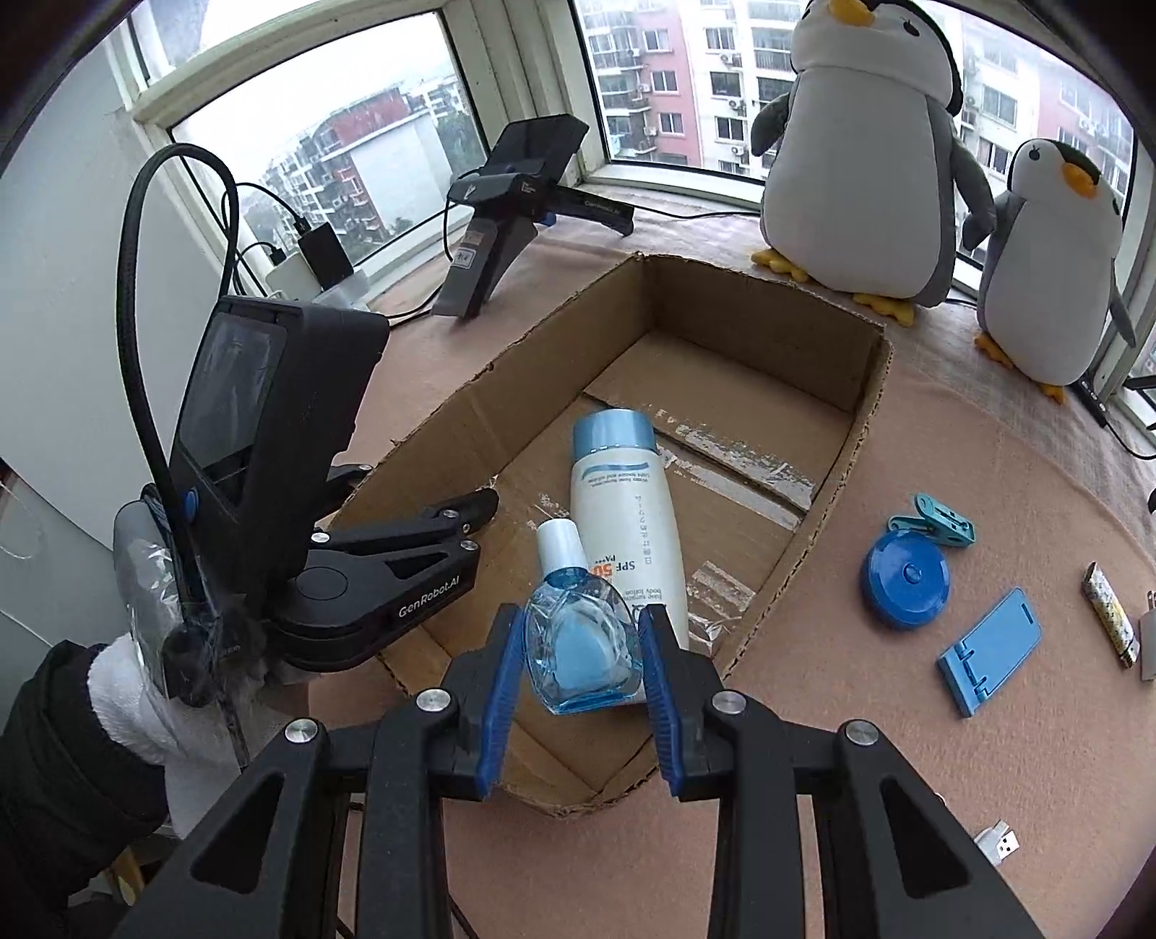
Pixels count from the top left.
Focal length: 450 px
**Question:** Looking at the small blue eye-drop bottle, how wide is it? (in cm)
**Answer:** 2.7 cm

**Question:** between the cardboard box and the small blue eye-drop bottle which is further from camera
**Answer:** the cardboard box

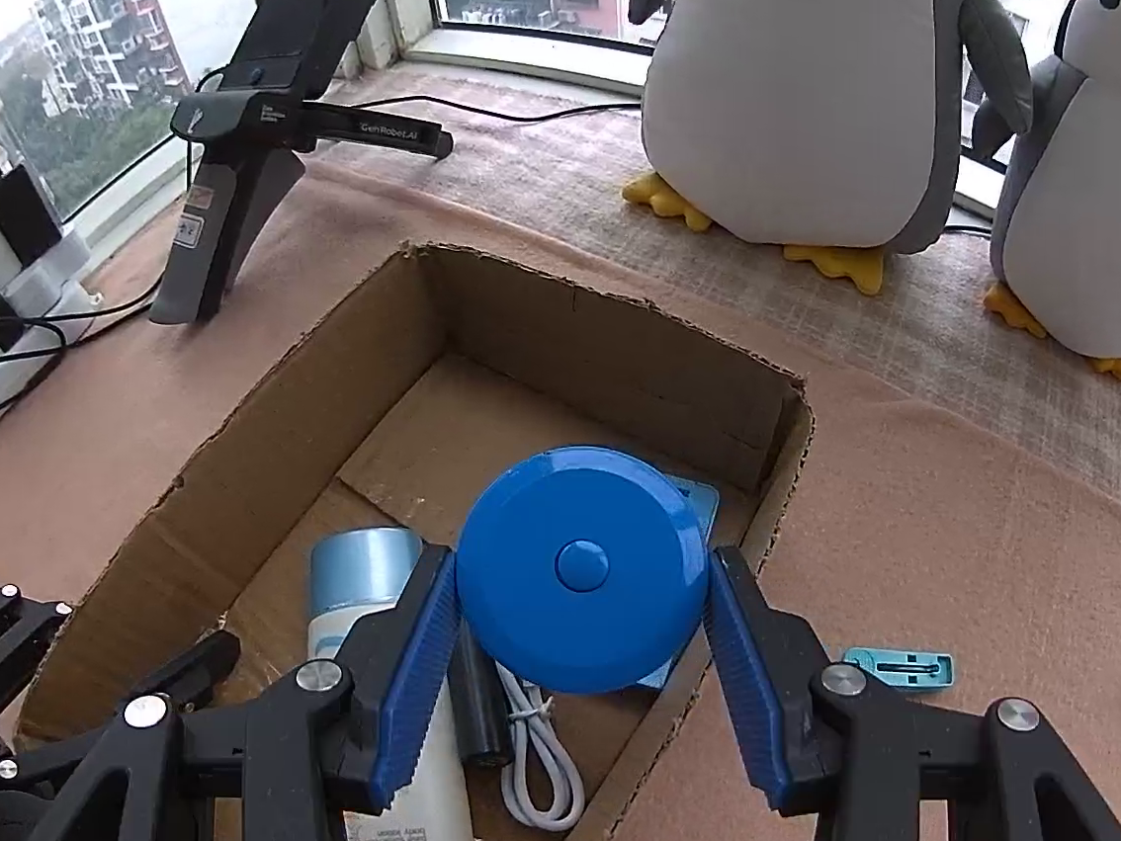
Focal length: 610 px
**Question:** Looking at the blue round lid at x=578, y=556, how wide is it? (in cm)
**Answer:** 4.8 cm

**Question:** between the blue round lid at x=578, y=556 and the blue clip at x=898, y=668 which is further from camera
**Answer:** the blue clip

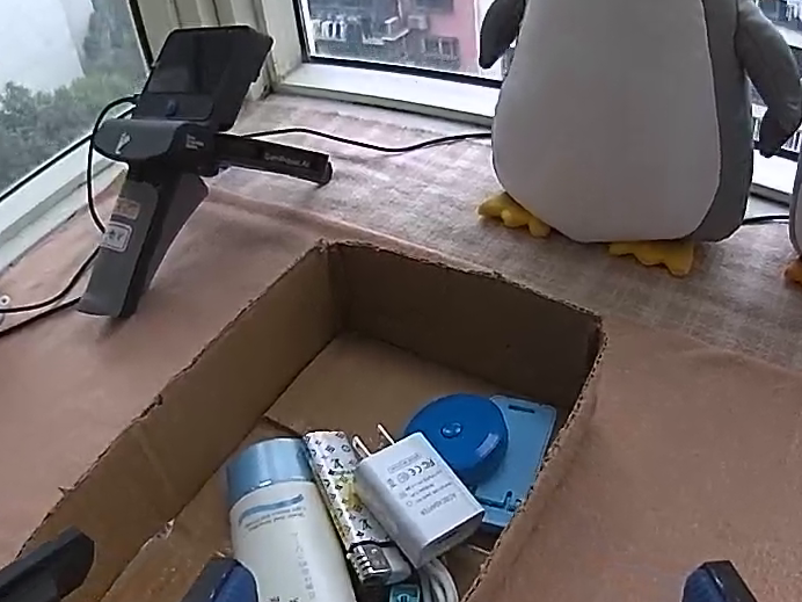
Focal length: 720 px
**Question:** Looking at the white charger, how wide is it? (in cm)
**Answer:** 5.0 cm

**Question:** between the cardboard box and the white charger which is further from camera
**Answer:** the cardboard box

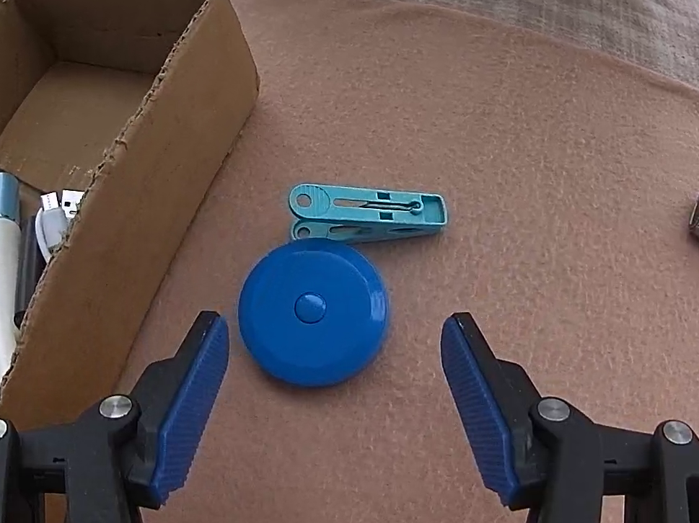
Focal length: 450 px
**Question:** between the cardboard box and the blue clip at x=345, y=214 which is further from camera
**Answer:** the cardboard box

